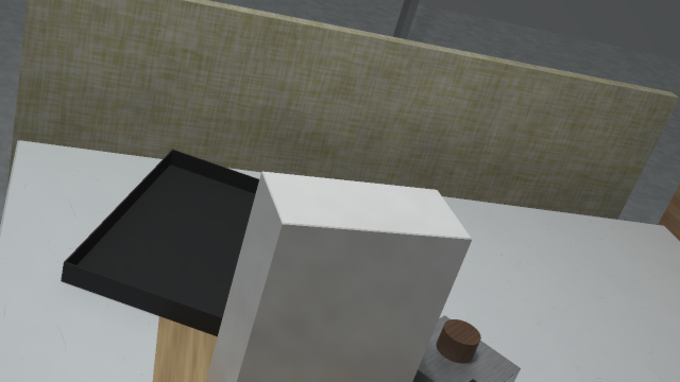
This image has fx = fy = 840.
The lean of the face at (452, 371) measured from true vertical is 90°.
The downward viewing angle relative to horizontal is 27°.
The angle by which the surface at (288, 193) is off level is 0°.
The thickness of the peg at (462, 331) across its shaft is 3 cm.
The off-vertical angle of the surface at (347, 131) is 0°.
